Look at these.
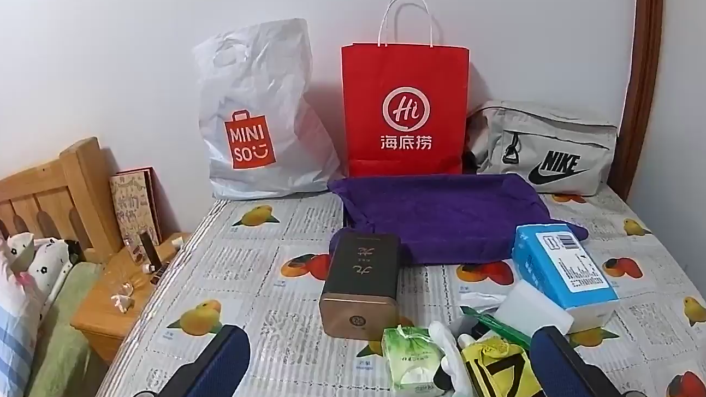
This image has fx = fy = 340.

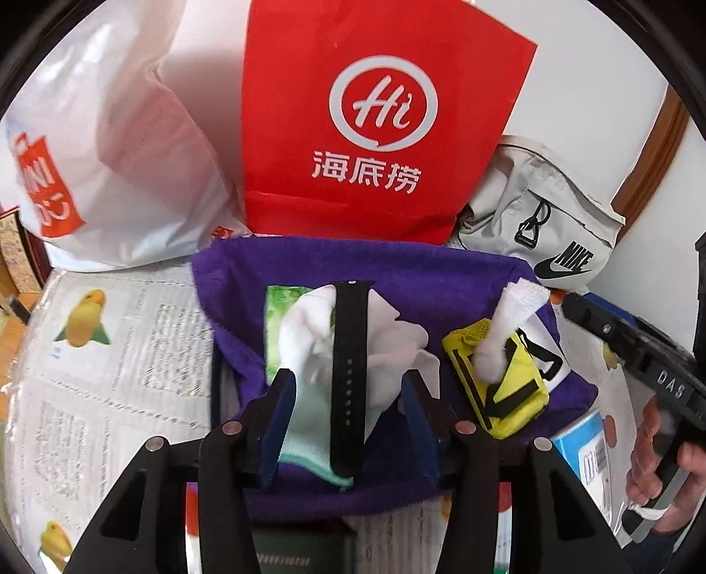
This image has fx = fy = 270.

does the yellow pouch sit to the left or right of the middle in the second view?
right
